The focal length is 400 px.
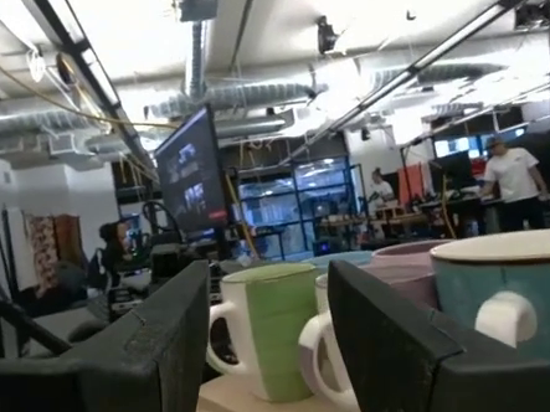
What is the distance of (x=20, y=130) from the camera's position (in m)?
4.05

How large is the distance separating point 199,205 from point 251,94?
11.547 ft

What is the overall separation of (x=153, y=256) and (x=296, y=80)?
167.84 inches

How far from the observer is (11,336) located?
0.72m

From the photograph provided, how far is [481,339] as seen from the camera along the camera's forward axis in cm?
6.8

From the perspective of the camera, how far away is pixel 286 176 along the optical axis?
17.853ft

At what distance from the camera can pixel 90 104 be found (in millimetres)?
3796

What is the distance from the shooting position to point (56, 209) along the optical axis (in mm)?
4530

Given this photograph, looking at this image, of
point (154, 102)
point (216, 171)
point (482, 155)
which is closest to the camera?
point (216, 171)

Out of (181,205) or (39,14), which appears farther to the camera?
(39,14)

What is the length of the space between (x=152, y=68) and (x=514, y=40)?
4145 mm

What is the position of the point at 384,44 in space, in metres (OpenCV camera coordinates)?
(1.160, -1.743, 4.447)

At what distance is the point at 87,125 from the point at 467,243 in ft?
15.72

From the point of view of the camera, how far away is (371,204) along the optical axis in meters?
5.40

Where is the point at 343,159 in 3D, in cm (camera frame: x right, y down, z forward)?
(89.9, -62.6, 553.6)

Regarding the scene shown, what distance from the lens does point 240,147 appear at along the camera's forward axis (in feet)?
17.80

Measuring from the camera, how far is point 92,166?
15.441 feet

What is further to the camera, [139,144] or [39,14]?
[139,144]

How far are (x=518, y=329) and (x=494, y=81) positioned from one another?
587.1cm

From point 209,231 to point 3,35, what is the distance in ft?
9.55

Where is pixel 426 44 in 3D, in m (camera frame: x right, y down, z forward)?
(1.645, -1.778, 4.576)

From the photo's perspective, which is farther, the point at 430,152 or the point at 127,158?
the point at 430,152

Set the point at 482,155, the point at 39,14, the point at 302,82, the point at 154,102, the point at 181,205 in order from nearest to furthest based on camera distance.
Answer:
1. the point at 181,205
2. the point at 39,14
3. the point at 154,102
4. the point at 302,82
5. the point at 482,155
